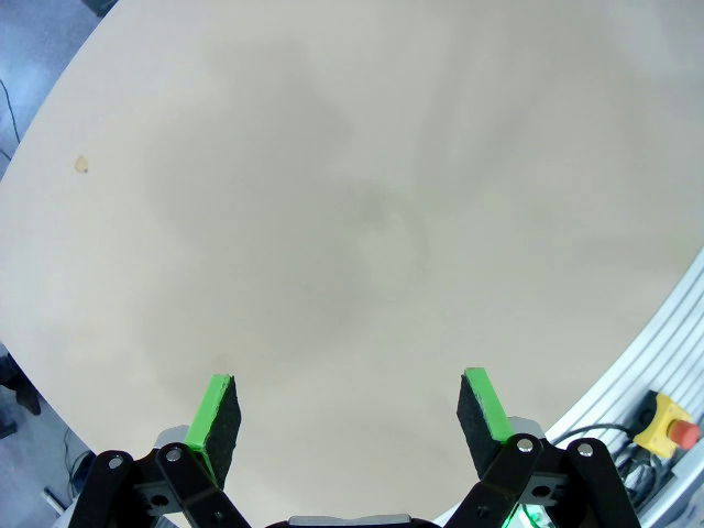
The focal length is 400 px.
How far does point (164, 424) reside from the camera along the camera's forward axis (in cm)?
34.5

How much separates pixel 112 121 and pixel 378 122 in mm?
240

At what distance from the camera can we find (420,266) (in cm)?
31.0

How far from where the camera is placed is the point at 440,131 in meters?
0.29

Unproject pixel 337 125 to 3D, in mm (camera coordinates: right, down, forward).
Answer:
(-10, -112, 296)

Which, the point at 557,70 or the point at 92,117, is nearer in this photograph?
the point at 557,70

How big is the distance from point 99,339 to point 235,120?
0.808ft

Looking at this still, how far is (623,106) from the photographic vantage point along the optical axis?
278 mm

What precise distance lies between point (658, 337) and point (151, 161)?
0.65 metres

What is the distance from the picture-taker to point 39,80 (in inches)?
44.14

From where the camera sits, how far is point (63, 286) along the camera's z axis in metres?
0.33

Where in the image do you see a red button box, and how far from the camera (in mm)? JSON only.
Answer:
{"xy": [669, 414], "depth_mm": 400}

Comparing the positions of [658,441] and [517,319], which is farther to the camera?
[658,441]

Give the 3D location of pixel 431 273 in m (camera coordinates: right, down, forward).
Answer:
(0.064, 0.002, 0.310)

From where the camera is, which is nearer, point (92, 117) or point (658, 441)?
point (92, 117)

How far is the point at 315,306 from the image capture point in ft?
1.05

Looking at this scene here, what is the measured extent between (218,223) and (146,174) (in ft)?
0.27

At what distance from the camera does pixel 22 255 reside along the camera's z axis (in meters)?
0.33
